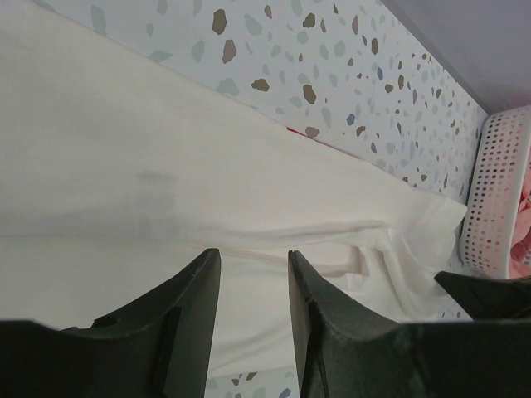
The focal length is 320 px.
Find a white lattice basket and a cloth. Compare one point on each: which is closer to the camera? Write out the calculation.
White lattice basket: pixel (502, 161), depth ≈ 56.6 cm
Cloth: pixel (120, 151), depth ≈ 22.2 cm
Comparison: 22.2 < 56.6
Closer: cloth
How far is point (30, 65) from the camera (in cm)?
18.7
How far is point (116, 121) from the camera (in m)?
0.22
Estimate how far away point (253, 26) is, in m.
0.28
